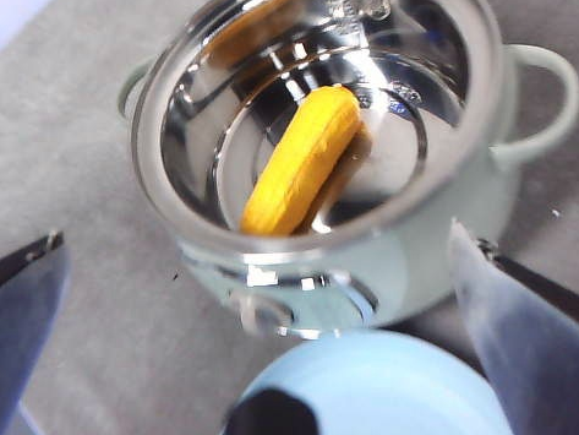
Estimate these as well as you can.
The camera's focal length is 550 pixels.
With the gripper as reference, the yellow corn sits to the right.
